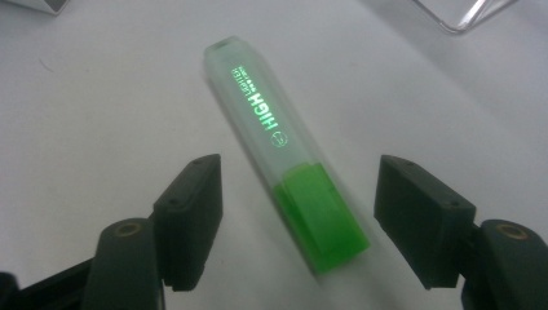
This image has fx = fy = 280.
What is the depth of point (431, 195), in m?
0.07
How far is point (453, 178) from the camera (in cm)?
12.8
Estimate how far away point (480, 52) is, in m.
0.15
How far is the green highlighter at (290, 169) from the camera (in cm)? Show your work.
True size ≈ 11.8 cm
Endpoints: (218, 42), (344, 262)
Size in pixels = √((344 - 218)² + (262 - 42)²) = 254 px
Depth = focal length · true size / size in pixels = 280 · 11.8 / 254 = 13.0 cm
